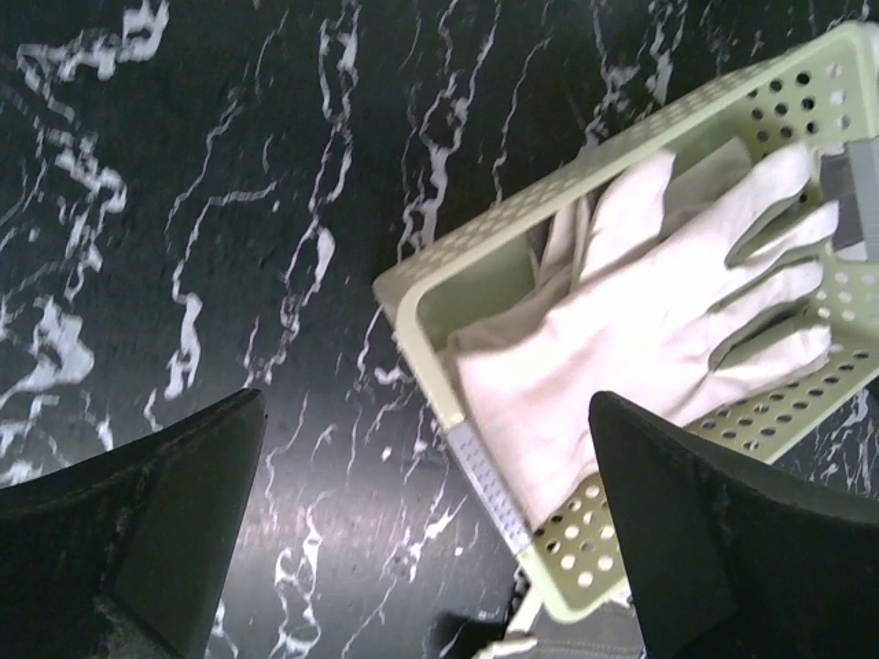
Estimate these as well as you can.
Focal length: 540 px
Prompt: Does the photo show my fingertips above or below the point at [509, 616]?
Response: above

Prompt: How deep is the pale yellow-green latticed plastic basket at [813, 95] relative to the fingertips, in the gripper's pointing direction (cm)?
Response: approx. 21.9 cm

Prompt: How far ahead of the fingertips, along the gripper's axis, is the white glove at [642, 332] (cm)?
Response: approx. 12.4 cm

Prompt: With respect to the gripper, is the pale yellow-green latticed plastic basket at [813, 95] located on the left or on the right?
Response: right

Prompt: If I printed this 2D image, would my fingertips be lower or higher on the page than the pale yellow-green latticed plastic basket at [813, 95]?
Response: lower

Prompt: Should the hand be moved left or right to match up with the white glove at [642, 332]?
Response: right

